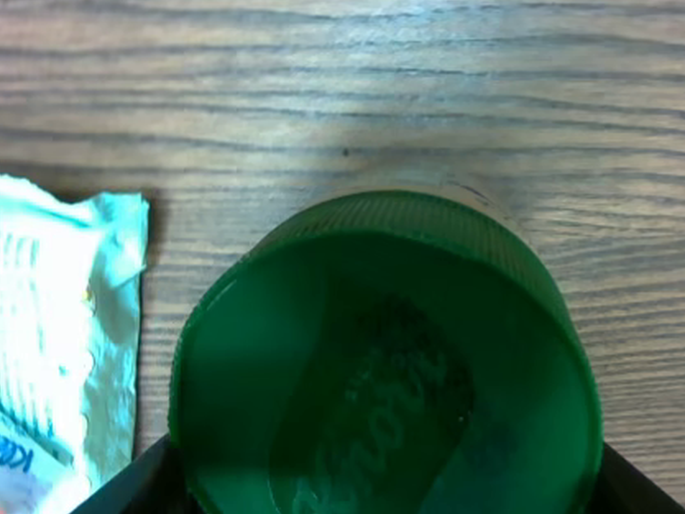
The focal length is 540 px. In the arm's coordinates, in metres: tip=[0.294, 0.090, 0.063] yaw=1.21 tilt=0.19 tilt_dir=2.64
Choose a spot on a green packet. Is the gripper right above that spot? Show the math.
Green packet: at (5, 268)
Where the gripper would land: (388, 464)
Gap right in the picture ≈ -0.095 m
Gap up in the picture ≈ 0.024 m
Picture right, in the arm's axes = (cos(yaw), sin(yaw)) = (cos(1.21), sin(1.21)) = (0.353, 0.936)
Picture up, in the arm's axes = (-sin(yaw), cos(yaw)) = (-0.936, 0.353)
Move = gap right × picture right + gap up × picture up = -0.095 × (0.353, 0.936) + 0.024 × (-0.936, 0.353) = (-0.056, -0.080) m
Target = tip + move = (0.294, 0.090) + (-0.056, -0.080) = (0.238, 0.010) m
Length of the move = √((-0.056)² + (-0.080)²) = 0.098 m
Lined up (within 0.02 m)? 0.098 ≥ 0.02, so no
